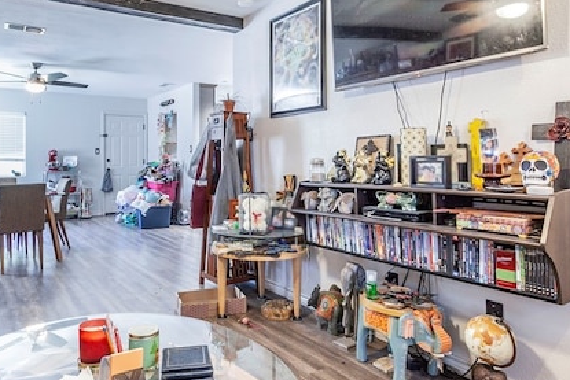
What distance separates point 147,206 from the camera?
6.90 metres

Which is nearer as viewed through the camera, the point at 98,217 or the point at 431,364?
the point at 431,364

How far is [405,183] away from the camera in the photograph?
2.50 m

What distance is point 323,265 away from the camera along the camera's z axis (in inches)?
133

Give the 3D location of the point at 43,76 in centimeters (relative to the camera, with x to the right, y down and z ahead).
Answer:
(-379, -178, 623)

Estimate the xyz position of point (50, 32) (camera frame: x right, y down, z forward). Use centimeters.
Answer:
(-251, -168, 421)

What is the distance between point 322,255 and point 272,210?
575 millimetres

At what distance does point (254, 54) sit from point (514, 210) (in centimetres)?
268

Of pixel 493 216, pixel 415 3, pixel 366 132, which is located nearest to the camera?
pixel 493 216

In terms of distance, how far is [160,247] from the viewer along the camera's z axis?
5568 mm

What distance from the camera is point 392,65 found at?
2.59m

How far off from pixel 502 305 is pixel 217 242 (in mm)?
1935

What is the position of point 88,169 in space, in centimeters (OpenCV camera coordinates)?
(-404, -43, 840)

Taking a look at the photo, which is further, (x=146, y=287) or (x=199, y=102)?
(x=199, y=102)

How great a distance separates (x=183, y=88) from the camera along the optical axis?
7.62m

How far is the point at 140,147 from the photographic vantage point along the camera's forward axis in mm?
9082

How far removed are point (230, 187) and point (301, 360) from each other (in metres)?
1.61

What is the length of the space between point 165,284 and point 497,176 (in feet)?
9.76

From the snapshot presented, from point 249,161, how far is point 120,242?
292 cm

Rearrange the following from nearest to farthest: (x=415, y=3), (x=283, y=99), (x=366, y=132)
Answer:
(x=415, y=3)
(x=366, y=132)
(x=283, y=99)

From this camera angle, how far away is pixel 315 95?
331 centimetres

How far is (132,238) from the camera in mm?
6206
